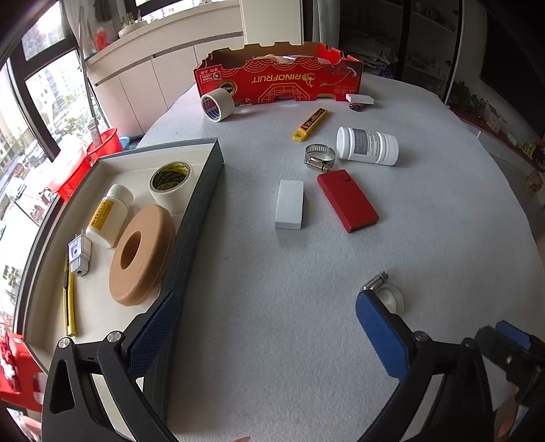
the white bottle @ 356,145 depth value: 0.197m
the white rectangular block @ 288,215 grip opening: 0.022m
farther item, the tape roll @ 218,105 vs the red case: The tape roll
